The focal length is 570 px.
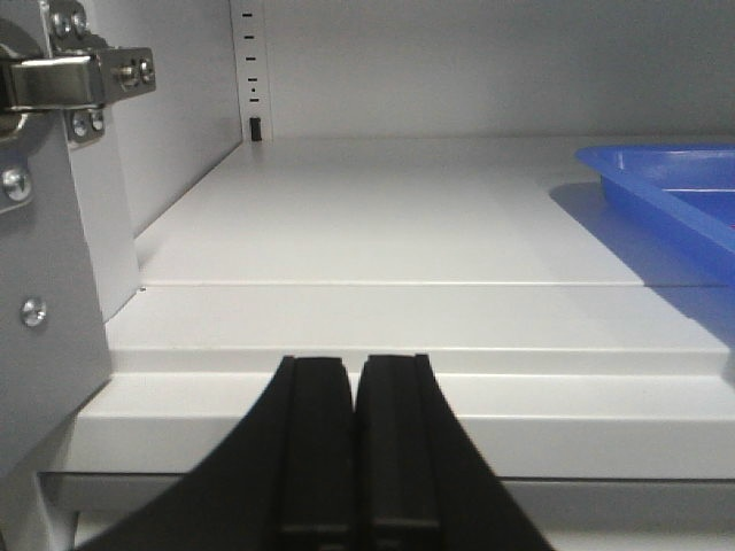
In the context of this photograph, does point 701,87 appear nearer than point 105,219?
No

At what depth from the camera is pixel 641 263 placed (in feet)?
0.85

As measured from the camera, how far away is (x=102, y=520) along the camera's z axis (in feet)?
0.64

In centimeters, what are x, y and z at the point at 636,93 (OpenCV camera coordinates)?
(27.8, -15.4, 55.8)

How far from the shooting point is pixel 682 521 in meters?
0.18

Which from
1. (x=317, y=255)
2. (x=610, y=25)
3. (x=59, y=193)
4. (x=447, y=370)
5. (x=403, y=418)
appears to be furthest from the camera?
(x=610, y=25)

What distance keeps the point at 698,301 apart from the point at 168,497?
0.22 m

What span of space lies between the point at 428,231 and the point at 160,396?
0.572 ft

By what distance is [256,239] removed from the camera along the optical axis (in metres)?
0.30

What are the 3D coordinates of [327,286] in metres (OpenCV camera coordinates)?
(-0.011, 0.016, 0.247)

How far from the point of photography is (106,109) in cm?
20.7

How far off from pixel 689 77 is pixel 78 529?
0.61 m

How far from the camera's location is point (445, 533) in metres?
0.07

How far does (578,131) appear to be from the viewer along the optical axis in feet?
1.88

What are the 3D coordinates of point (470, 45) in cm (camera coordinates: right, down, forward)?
(11.2, -19.7, 54.5)

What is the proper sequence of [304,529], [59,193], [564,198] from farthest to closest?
1. [564,198]
2. [59,193]
3. [304,529]

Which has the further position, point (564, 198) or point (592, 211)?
point (564, 198)

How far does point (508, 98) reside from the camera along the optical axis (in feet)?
1.84

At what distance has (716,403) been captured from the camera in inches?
6.91

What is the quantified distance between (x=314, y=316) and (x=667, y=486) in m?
0.13

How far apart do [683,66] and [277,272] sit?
49.3 centimetres

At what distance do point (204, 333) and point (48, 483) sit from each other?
0.07 metres

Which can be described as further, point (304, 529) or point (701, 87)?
point (701, 87)
